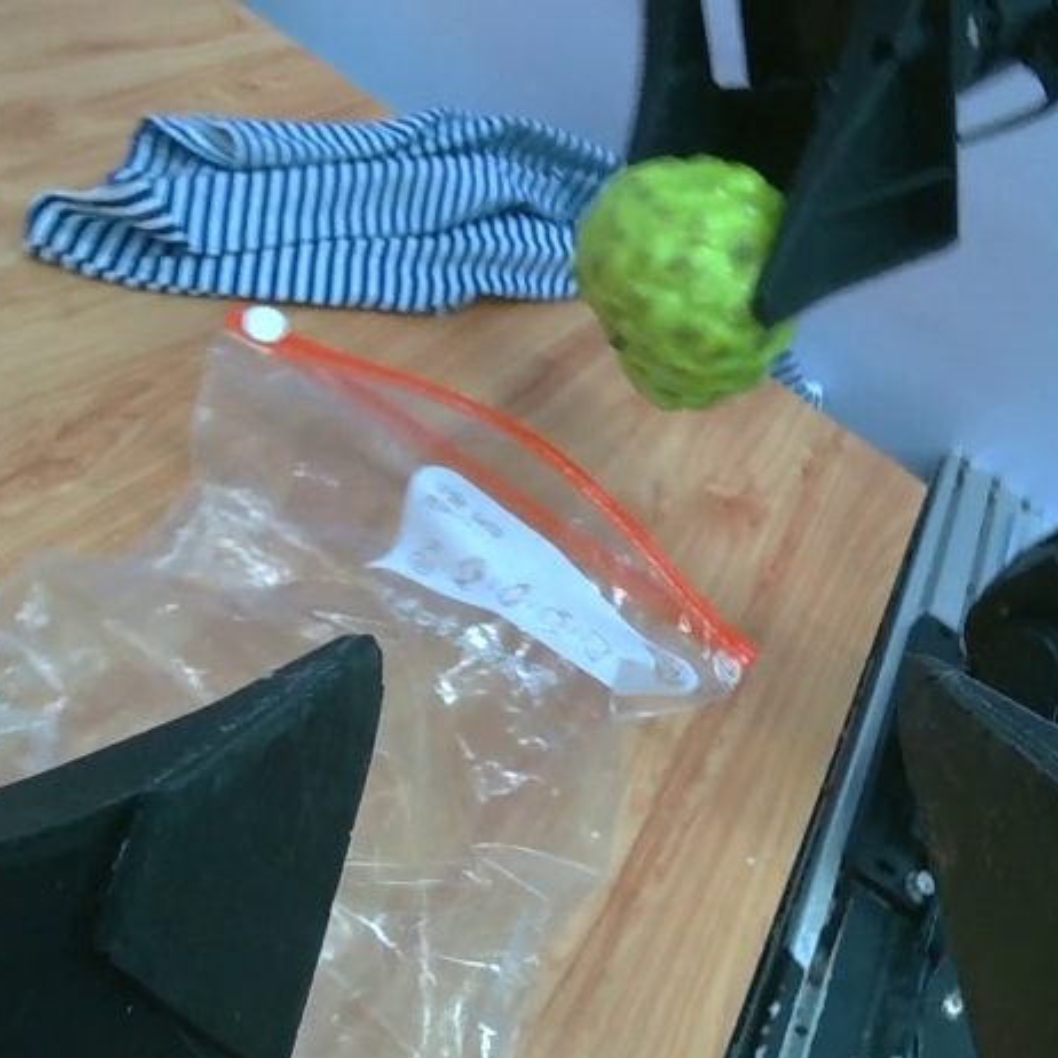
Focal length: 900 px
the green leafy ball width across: 5.7 centimeters
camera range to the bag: 36.0 centimeters
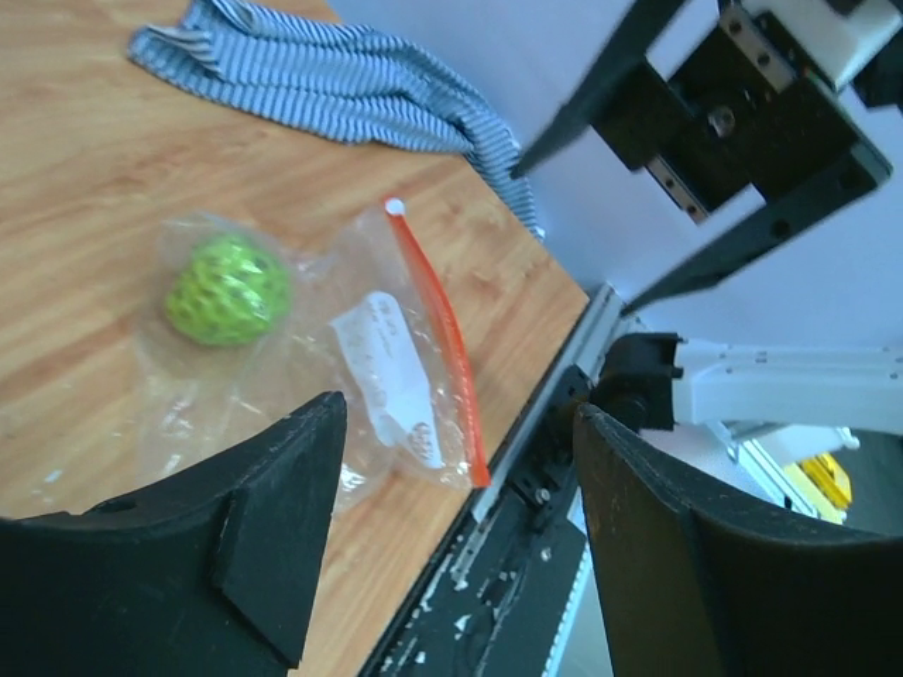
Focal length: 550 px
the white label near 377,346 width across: 4.7 centimeters
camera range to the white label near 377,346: 37.7 centimeters
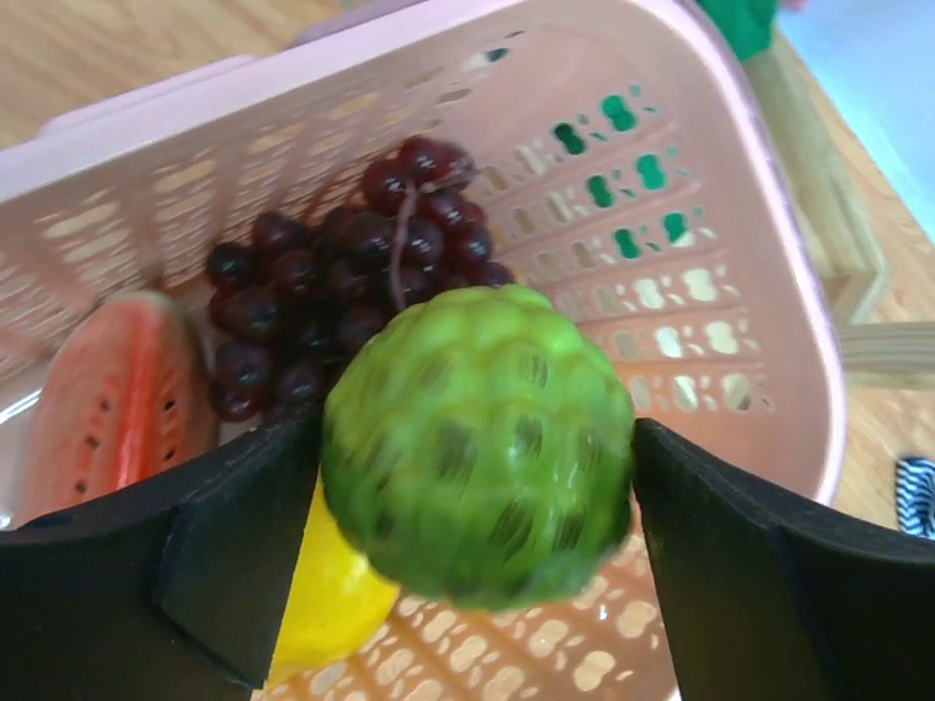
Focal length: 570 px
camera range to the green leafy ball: 10.8 centimeters
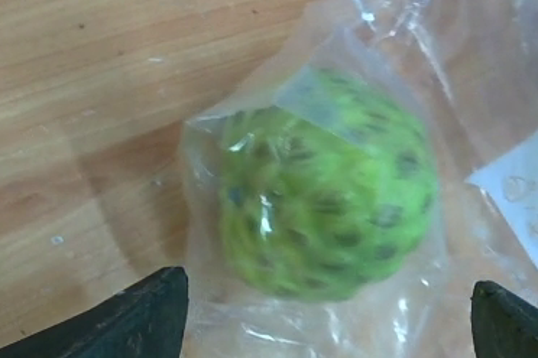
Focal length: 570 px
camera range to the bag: 16.9 centimeters
